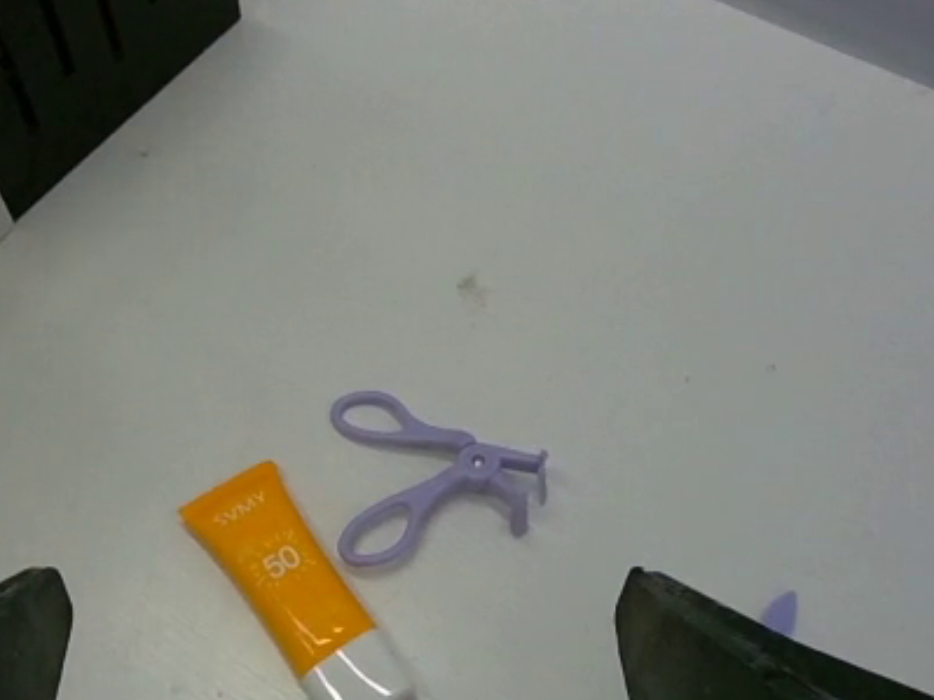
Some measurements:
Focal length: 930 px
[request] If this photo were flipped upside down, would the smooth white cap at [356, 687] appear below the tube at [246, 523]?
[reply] No
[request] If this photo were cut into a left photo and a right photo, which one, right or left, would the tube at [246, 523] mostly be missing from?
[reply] Right
